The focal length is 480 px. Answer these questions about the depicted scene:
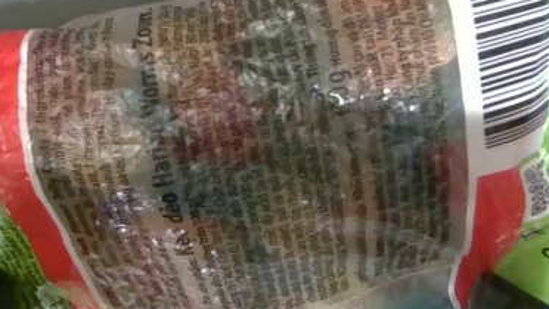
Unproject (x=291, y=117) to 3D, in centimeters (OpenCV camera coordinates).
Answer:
(0.2, -0.5, 7.0)

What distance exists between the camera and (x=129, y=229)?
7.5 cm

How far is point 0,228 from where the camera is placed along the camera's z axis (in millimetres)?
77

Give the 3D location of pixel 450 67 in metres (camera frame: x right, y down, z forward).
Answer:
(0.025, -0.013, 0.071)

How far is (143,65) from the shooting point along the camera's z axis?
0.072 meters

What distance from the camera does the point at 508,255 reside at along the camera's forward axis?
0.279 feet

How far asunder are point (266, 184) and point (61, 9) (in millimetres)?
63

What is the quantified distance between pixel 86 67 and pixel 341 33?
0.129 ft

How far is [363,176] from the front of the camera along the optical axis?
7.4 centimetres

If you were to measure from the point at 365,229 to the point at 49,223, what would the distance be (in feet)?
0.166

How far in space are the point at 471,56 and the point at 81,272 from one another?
2.77 inches

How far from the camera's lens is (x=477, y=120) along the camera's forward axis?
74 mm

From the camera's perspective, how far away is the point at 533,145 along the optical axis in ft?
0.257

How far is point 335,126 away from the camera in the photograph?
71mm

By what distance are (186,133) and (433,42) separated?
0.125ft

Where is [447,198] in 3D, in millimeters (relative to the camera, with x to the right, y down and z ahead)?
(27, 7, 78)

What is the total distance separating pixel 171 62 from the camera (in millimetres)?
72

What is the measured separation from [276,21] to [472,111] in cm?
3.2
